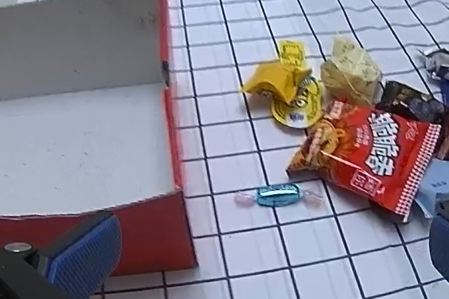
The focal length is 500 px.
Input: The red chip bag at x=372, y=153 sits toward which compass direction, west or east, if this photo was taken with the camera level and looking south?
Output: west
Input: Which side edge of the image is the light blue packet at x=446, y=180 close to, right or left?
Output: right
